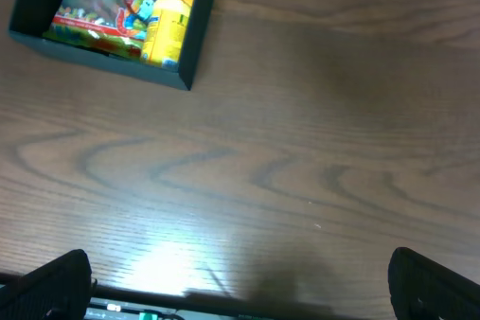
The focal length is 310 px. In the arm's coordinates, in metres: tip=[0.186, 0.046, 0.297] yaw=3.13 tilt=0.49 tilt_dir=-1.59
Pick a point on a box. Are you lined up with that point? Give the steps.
Box: at (32, 19)
Spot straight below the gripper: (235, 201)
Error right in the picture ≈ -0.253 m
Error up in the picture ≈ 0.226 m
Picture right, in the arm's axes = (cos(yaw), sin(yaw)) = (cos(3.13), sin(3.13)) = (-1.000, 0.012)
Picture up, in the arm's axes = (-sin(yaw), cos(yaw)) = (-0.012, -1.000)
Move = error right × picture right + error up × picture up = -0.253 × (-1.000, 0.012) + 0.226 × (-0.012, -1.000) = (0.250, -0.229) m
New position = tip + move = (0.186, 0.046) + (0.250, -0.229) = (0.436, -0.183) m
Length of the move = √(0.250² + (-0.229)²) = 0.339 m
Lined up (within 0.02 m)? 0.339 ≥ 0.02, so no
